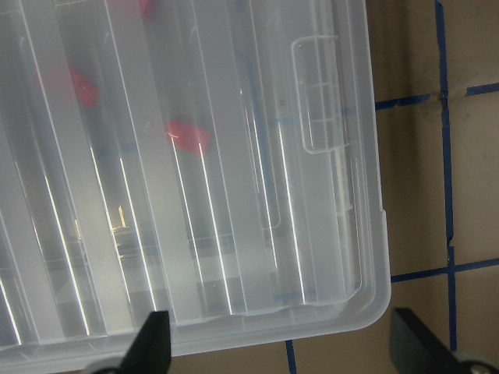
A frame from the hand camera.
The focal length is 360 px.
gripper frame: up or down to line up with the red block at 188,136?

Up

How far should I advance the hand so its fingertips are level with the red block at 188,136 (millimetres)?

231mm

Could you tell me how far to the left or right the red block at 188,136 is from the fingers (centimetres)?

Left: 7.9cm

